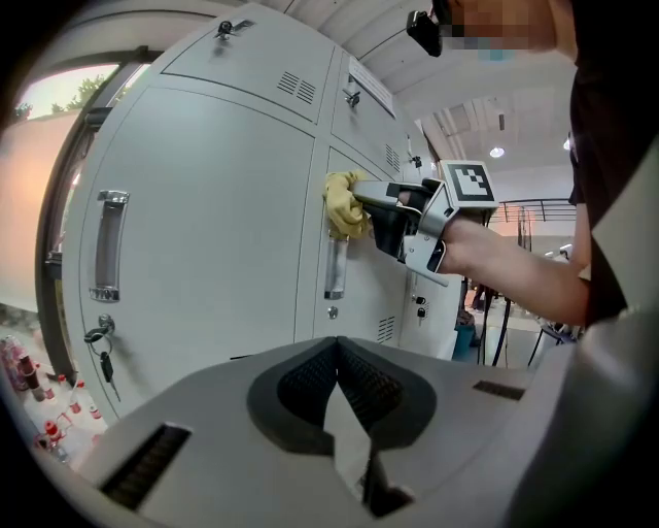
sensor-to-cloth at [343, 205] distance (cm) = 19.6
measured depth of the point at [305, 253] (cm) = 21.1
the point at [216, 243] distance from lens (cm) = 14.2
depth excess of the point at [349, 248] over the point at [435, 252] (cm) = 9.0
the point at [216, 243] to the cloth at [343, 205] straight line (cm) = 15.7
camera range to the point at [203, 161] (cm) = 12.3
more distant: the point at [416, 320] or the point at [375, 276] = point at [416, 320]
